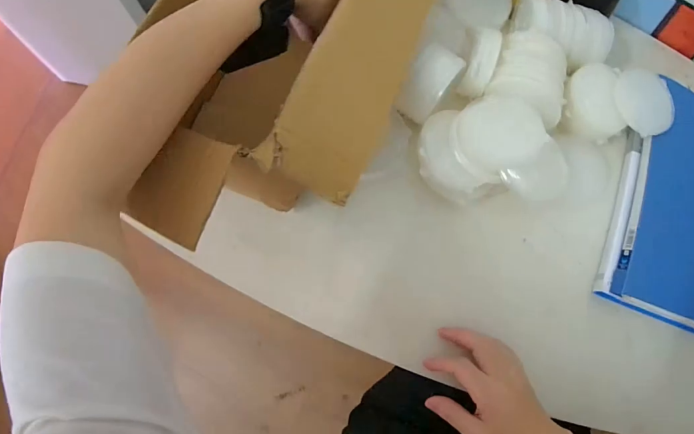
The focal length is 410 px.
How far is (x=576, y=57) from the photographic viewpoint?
0.41 m

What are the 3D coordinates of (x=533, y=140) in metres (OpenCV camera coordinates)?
(0.193, -0.079, 0.386)

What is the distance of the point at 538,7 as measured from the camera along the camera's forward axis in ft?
1.30

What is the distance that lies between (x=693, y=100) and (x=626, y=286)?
0.28m

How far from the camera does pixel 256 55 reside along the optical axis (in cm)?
34.6

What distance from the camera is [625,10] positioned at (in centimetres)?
47.5

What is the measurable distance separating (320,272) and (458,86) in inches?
10.14

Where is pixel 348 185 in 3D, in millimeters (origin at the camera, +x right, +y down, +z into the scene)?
(1, -26, 340)

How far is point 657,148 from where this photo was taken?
38.4 centimetres

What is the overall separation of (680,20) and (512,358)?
2.060 feet

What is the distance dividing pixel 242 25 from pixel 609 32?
0.44 m

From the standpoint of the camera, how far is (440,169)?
0.41 m

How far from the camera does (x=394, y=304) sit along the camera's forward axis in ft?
1.42

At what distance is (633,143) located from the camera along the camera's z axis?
42.9 cm

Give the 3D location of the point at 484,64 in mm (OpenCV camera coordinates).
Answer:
(145, -163, 400)

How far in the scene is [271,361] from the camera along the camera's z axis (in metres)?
1.14
